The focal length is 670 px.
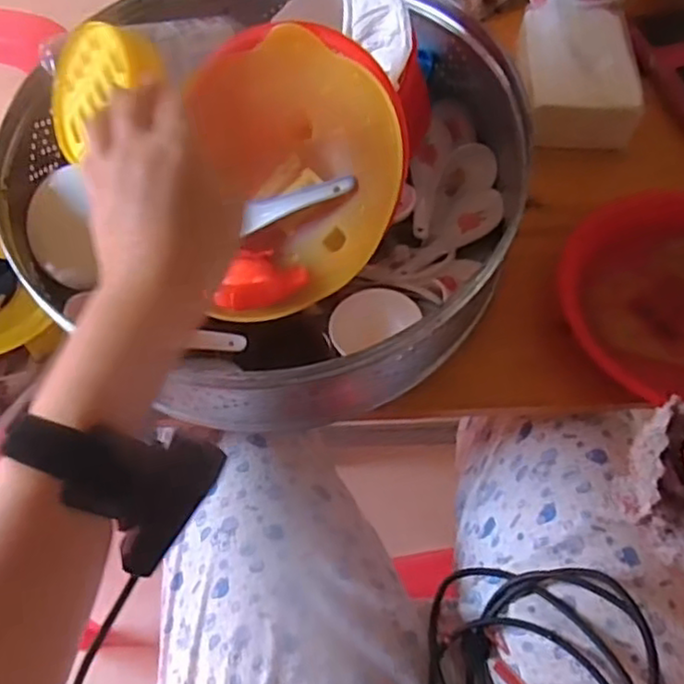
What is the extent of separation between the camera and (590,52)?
0.546m

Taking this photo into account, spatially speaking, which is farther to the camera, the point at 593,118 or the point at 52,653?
the point at 593,118

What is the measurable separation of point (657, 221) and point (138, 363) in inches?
16.94

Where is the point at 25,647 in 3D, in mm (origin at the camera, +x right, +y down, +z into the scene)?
(-130, 125, 273)

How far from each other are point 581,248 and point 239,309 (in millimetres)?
280

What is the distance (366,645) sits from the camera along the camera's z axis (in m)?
0.442

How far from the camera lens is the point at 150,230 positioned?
1.035 ft

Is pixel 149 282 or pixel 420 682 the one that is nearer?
pixel 149 282

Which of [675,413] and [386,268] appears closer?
[675,413]

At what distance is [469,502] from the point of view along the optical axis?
0.544 meters

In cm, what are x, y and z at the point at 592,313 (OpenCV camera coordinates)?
(18.8, -2.3, 52.0)

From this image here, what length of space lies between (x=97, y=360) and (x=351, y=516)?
273 mm

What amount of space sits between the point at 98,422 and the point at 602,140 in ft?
1.610

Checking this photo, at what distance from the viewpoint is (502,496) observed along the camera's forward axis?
517mm

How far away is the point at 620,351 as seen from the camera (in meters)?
0.506

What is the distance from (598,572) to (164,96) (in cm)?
38.9

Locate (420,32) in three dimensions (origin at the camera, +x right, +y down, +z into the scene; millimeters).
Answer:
(68, -271, 572)

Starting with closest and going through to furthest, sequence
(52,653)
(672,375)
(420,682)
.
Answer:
1. (52,653)
2. (420,682)
3. (672,375)

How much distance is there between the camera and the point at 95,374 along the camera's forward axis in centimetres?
29.6

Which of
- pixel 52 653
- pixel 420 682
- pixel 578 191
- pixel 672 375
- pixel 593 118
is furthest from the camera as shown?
pixel 578 191

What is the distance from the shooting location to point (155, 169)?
1.064ft

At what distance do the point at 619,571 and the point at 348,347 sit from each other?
22.4 centimetres

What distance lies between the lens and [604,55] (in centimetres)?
54.2
